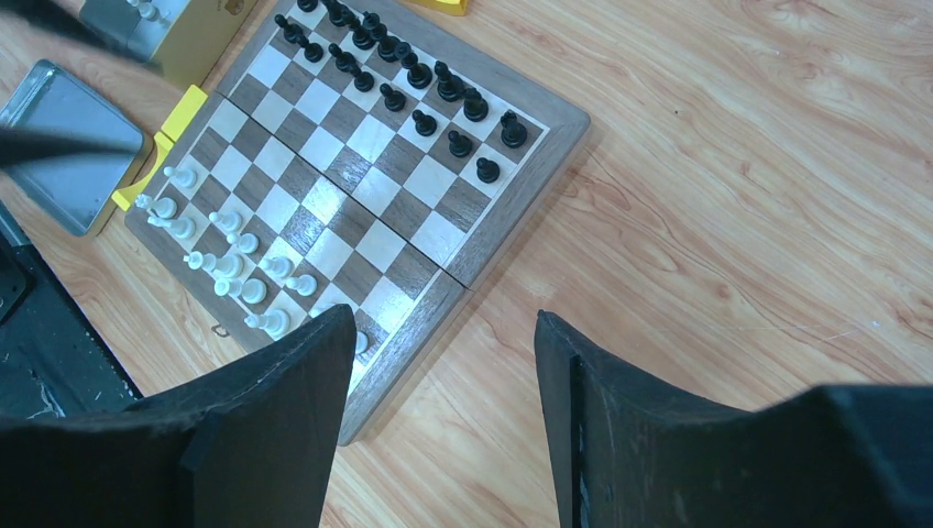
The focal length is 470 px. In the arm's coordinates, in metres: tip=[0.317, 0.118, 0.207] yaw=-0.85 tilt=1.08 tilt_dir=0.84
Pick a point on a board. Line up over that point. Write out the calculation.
Board: at (358, 198)
Where the gripper would land: (517, 336)
Offset right in the image ≈ -0.114 m
Offset up in the image ≈ 0.102 m
Image right, in the arm's axes = (cos(yaw), sin(yaw)) = (cos(-0.85), sin(-0.85)) = (0.660, -0.751)
Image up, in the arm's axes = (-sin(yaw), cos(yaw)) = (0.751, 0.660)
Move = offset right × image right + offset up × image up = -0.114 × (0.660, -0.751) + 0.102 × (0.751, 0.660) = (0.001, 0.153) m
New position = tip + move = (0.317, 0.118) + (0.001, 0.153) = (0.318, 0.271) m
Length of the move = √(0.001² + 0.153²) = 0.153 m
Lined up already (within 0.02 m)? 0.153 ≥ 0.02, so no
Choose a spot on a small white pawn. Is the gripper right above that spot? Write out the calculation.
Small white pawn: at (244, 241)
Where the gripper would land: (517, 336)
Offset right in the image ≈ -0.210 m
Offset up in the image ≈ 0.076 m
Image right, in the arm's axes = (cos(yaw), sin(yaw)) = (cos(-0.85), sin(-0.85)) = (0.660, -0.751)
Image up, in the arm's axes = (-sin(yaw), cos(yaw)) = (0.751, 0.660)
Move = offset right × image right + offset up × image up = -0.210 × (0.660, -0.751) + 0.076 × (0.751, 0.660) = (-0.082, 0.208) m
New position = tip + move = (0.317, 0.118) + (-0.082, 0.208) = (0.235, 0.326) m
Length of the move = √((-0.082)² + 0.208²) = 0.224 m
Lined up (within 0.02 m)? 0.224 ≥ 0.02, so no
